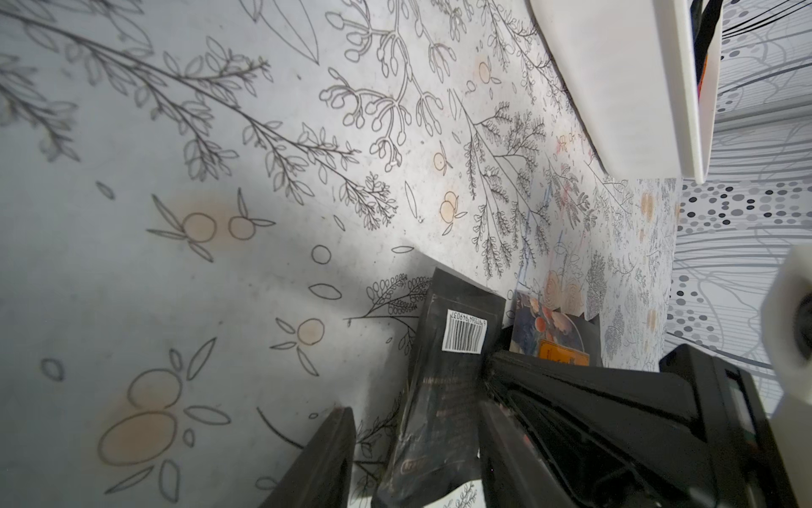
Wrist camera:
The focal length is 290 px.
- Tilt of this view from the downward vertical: 40 deg
